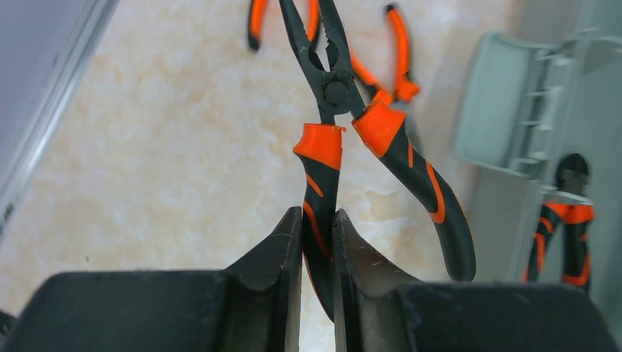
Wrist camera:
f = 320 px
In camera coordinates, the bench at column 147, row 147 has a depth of 30.7 centimeters.
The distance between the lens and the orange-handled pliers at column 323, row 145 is 12.7 centimeters.
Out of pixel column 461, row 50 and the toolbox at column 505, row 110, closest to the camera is the toolbox at column 505, row 110.
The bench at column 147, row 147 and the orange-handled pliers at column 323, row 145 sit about 24.6 centimeters from each other.
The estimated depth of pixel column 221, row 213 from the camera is 30.2 centimeters.
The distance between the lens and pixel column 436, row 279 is 29.7 centimeters.
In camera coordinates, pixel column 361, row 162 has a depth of 30.3 centimeters.
